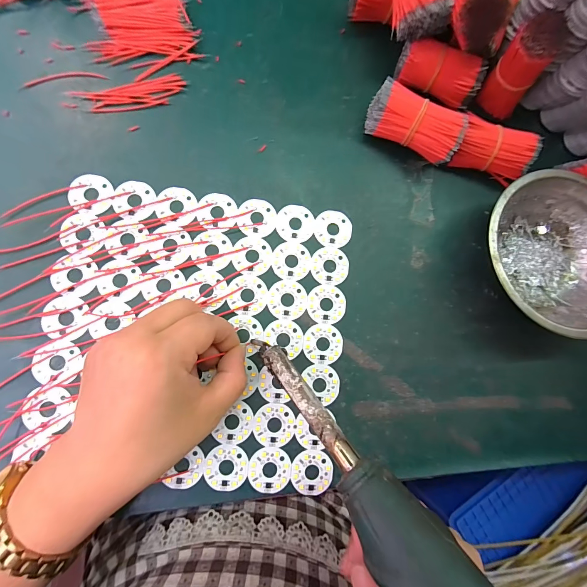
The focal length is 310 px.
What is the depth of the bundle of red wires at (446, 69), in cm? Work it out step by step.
Opposite edges: (400, 55), (480, 87)
Actual size ~ 7.3 cm
Apparent size = sqrt((480 - 400)**2 + (87 - 55)**2) = 86 px
Distance from the camera = focal length * actual size / apparent size = 310 * 7.3 / 86 = 26.3 cm
